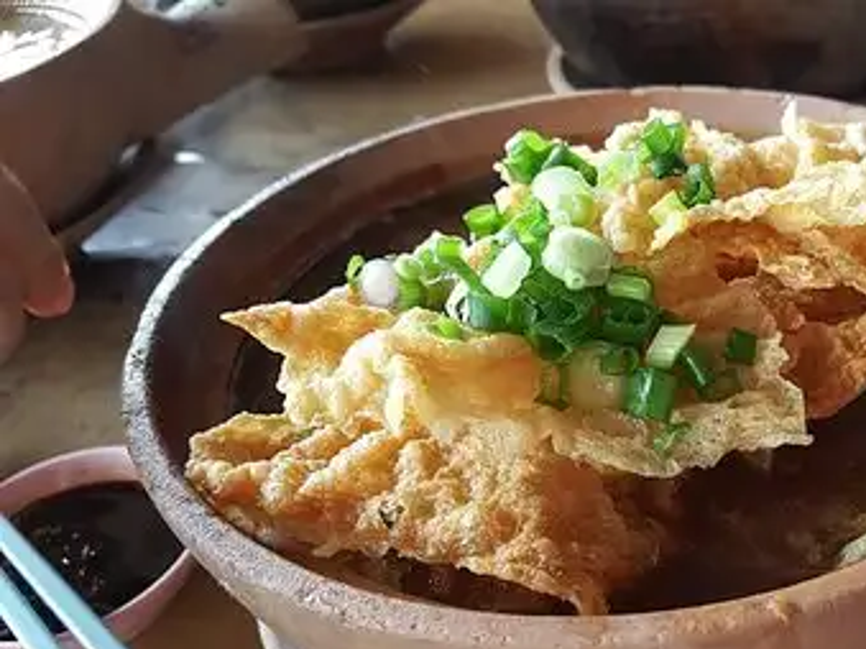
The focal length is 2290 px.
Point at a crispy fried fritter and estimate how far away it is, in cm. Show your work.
Location: (427, 502)
Edges: (192, 456), (657, 548)
Size in pixels = sqrt((657 - 192)^2 + (548 - 456)^2) = 474 px
True size: about 10.3 cm
Depth = focal length * true size / size in pixels = 2290 * 10.3 / 474 = 49.8 cm
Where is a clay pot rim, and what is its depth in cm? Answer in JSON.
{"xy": [622, 624], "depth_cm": 45.4}
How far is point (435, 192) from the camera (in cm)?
61.8
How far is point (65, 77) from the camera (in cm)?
68.1
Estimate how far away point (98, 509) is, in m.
0.612
